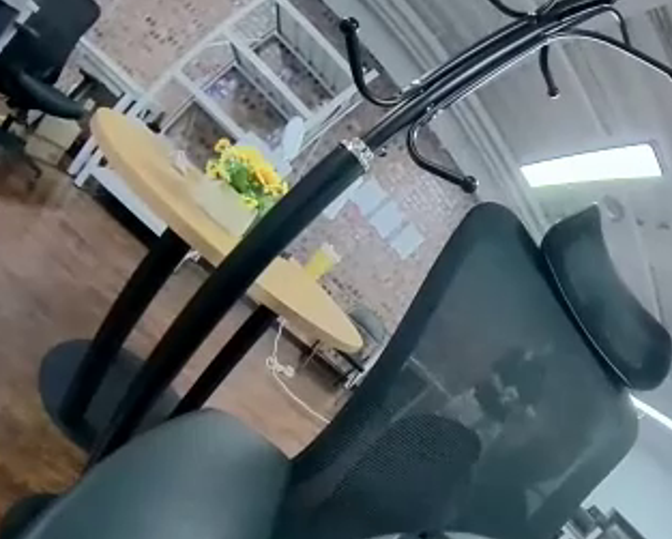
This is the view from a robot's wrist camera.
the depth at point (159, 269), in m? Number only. 0.736
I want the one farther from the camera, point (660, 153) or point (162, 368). point (660, 153)
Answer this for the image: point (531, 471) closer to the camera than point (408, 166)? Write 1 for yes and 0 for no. 1
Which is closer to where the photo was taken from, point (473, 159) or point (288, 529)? point (288, 529)
